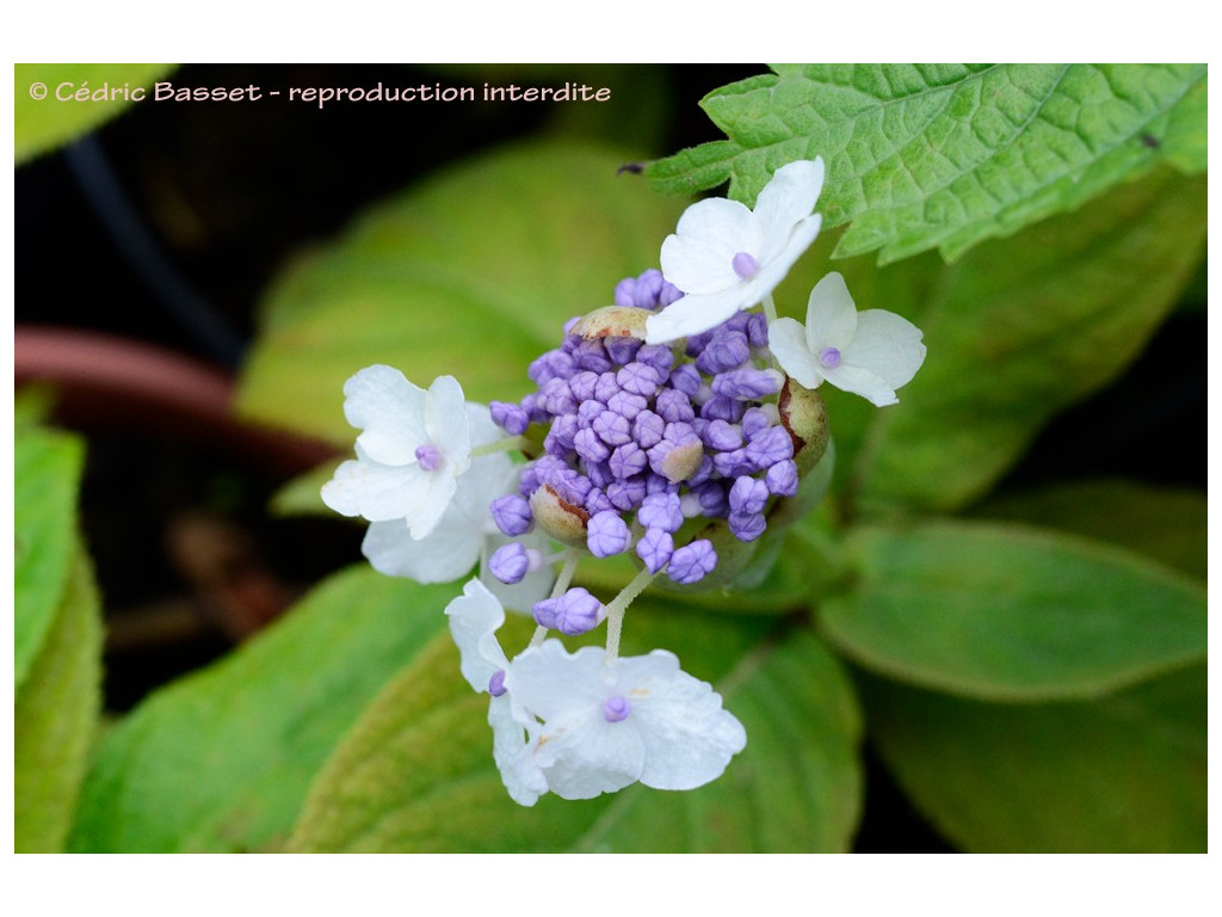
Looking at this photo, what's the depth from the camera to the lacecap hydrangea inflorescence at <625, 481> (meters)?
0.198 m
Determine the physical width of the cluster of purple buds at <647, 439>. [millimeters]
38 mm
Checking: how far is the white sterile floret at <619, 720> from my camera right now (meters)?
0.192 m
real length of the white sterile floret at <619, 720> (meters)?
0.026 m
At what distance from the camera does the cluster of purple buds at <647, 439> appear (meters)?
0.196 m
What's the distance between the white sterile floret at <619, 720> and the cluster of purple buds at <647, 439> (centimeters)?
3.1 cm
